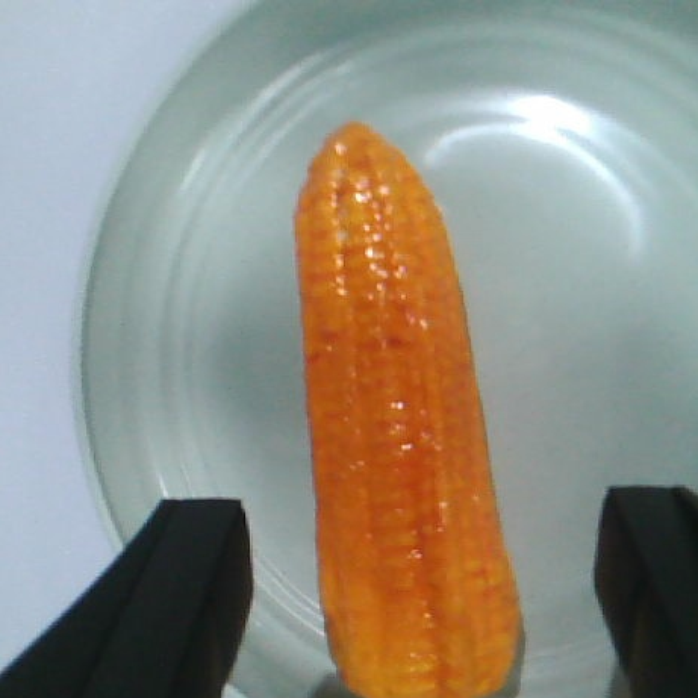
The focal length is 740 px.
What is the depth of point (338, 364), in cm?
16.2
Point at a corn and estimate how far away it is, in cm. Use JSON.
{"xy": [418, 594], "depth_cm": 15.2}
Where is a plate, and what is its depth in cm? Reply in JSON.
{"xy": [657, 177], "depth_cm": 18.6}
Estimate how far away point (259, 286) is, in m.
0.209
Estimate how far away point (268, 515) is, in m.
0.202
